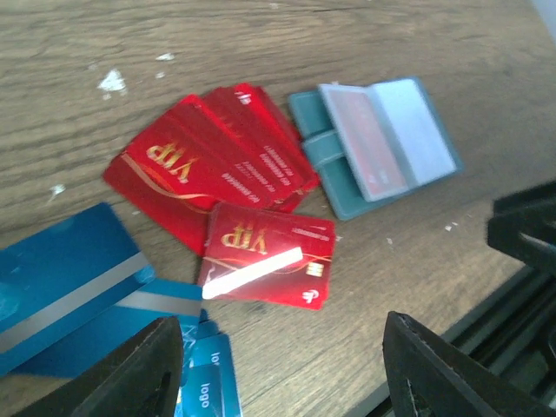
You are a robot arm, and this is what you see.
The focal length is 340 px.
The shiny red card at <248, 238> — how wide is it in reality? Best guess: 5.7 cm.
What's the range from the camera to the shiny red card at <248, 238>? Maybe 21.3 cm.
